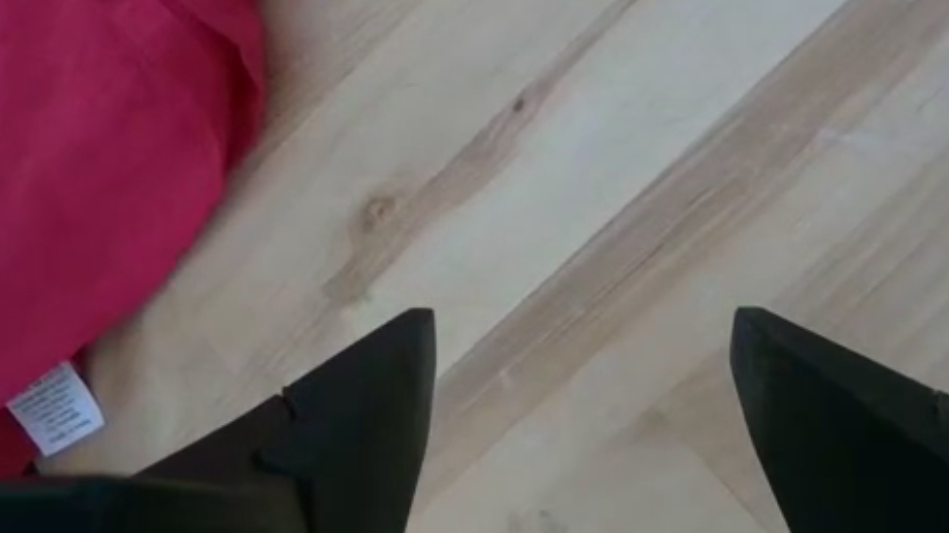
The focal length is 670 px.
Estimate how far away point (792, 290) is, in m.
0.184
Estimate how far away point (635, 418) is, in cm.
19.1
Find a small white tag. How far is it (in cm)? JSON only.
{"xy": [56, 410], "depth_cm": 23.6}
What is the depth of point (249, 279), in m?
0.225
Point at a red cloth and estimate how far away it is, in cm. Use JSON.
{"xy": [125, 73], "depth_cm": 23.0}
